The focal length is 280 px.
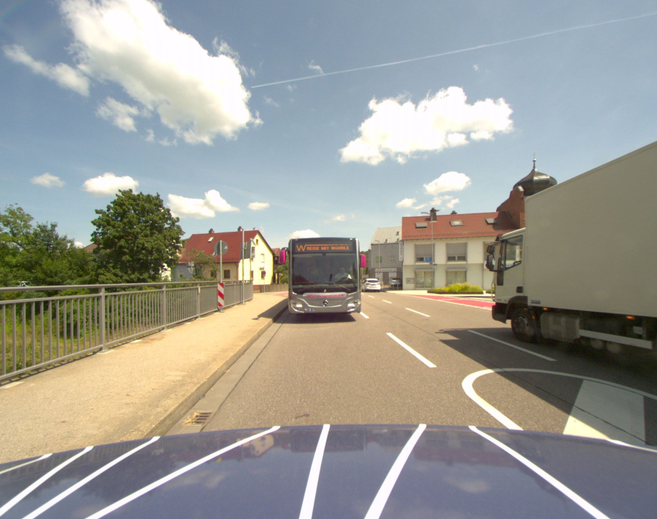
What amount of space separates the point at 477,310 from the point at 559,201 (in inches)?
351

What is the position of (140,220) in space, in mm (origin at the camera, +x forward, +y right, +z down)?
(31206, -20452, -4113)

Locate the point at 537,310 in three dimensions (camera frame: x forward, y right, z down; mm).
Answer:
(5602, 4152, 1028)

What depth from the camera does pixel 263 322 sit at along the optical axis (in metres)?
9.80

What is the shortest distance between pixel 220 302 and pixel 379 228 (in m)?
53.3

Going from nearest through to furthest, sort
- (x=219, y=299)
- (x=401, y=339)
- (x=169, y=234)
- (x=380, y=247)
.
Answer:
1. (x=401, y=339)
2. (x=219, y=299)
3. (x=169, y=234)
4. (x=380, y=247)

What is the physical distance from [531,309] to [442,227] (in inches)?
1193

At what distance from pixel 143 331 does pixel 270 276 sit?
40.3 metres

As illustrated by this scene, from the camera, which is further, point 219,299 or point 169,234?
point 169,234

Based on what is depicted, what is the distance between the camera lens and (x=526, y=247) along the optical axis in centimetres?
608

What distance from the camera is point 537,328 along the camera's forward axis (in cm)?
568

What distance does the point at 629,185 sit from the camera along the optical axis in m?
3.84

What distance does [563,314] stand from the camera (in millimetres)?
4784

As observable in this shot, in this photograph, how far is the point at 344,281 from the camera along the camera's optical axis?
34.5ft

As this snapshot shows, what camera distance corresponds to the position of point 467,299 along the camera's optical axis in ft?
64.6

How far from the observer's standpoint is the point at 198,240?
45762mm

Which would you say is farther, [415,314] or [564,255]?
[415,314]

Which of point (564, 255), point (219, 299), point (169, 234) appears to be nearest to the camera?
point (564, 255)

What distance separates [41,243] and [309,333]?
4138 centimetres

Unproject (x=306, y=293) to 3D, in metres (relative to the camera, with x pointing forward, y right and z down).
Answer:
(9.41, -0.76, 1.17)

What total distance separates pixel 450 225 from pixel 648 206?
1284 inches

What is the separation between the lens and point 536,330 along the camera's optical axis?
227 inches

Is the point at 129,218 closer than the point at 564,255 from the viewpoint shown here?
No
